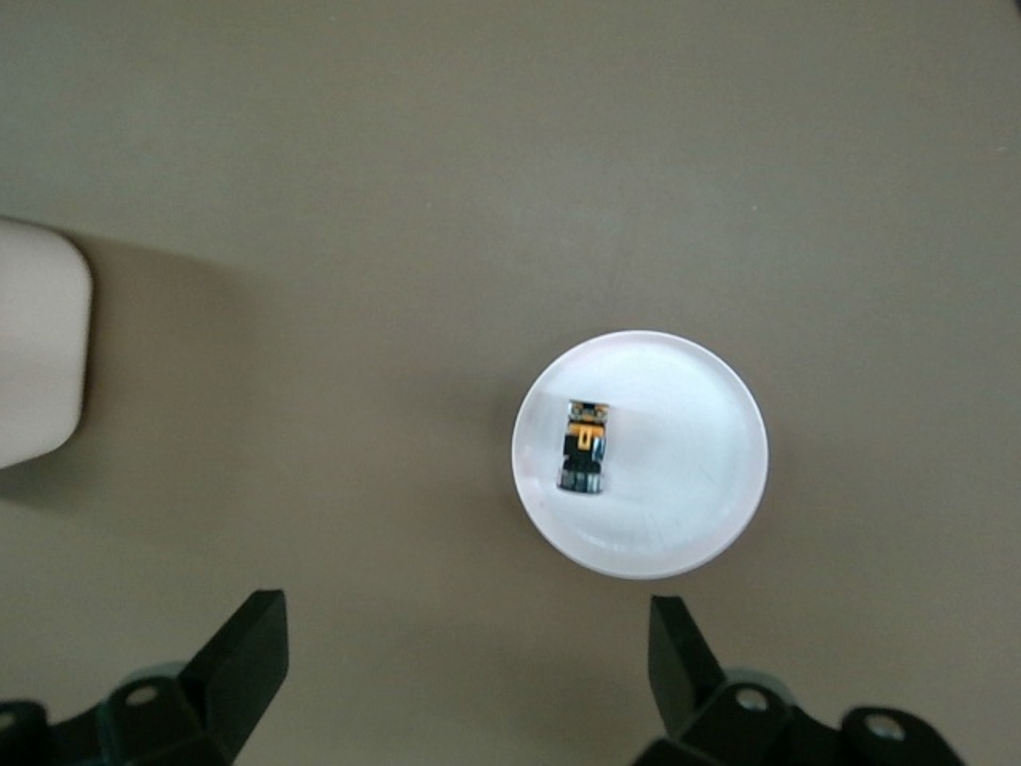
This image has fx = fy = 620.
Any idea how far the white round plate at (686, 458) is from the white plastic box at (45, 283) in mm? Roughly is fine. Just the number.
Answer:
512
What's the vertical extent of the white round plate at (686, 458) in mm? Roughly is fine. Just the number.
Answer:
15
